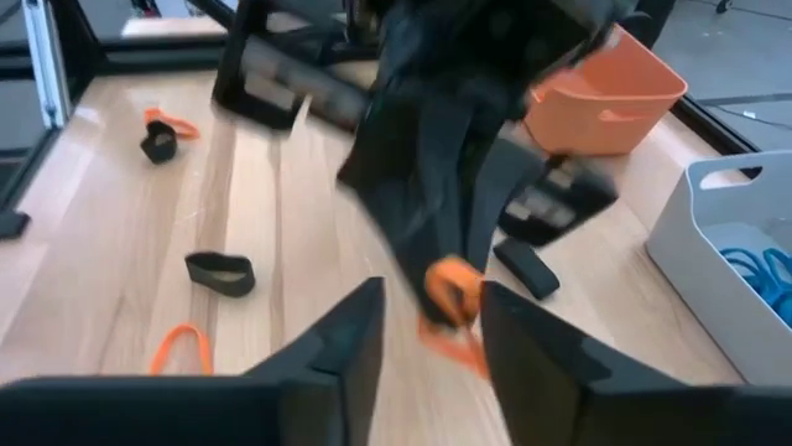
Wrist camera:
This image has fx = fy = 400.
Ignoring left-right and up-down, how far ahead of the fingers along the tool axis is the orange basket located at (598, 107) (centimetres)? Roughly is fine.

30 centimetres.

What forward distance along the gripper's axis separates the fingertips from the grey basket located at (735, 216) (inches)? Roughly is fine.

10 inches.

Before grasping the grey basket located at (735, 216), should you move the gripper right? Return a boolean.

True

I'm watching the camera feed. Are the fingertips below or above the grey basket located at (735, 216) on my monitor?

Below.

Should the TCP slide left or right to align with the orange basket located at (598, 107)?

Right.

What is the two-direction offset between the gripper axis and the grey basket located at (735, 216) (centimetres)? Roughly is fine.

30 centimetres right, 7 centimetres down.

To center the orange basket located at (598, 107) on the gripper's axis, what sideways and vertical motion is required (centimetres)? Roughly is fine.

18 centimetres right, 3 centimetres up.

